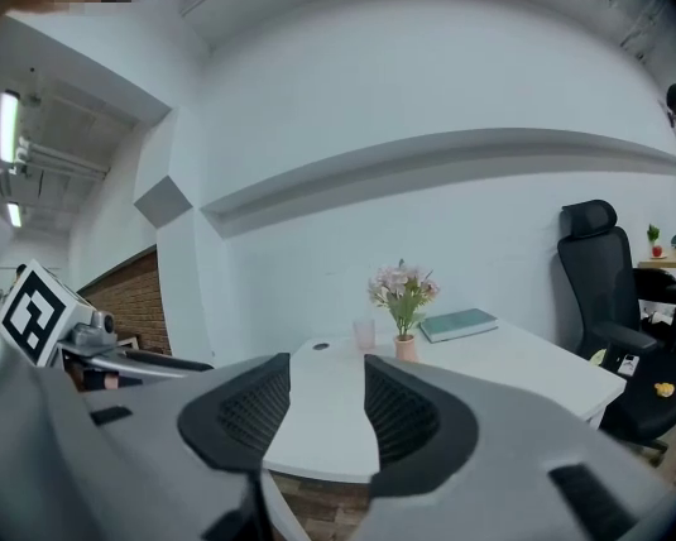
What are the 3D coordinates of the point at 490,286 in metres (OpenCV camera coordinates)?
(0.647, 0.071, 0.695)

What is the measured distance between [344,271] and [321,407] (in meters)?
0.551

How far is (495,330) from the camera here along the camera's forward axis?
1.739ft

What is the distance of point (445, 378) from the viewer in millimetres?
75

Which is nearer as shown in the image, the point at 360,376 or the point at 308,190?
the point at 360,376

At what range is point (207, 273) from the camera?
2.738ft

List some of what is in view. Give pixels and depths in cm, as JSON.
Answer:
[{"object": "flowers", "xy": [402, 290], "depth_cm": 37.3}]

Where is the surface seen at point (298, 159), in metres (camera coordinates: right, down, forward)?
(-0.156, -0.452, 0.698)

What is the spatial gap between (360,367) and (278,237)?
683mm

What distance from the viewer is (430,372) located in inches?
3.25

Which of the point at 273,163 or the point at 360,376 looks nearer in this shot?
the point at 360,376

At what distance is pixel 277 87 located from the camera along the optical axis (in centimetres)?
72.0

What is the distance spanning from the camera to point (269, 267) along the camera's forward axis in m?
0.908

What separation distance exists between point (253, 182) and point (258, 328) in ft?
2.351

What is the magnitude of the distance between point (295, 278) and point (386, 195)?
1.834 feet

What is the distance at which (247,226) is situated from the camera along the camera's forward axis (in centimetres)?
93.7

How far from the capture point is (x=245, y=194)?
2.664 ft

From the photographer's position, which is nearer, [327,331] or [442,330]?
[442,330]
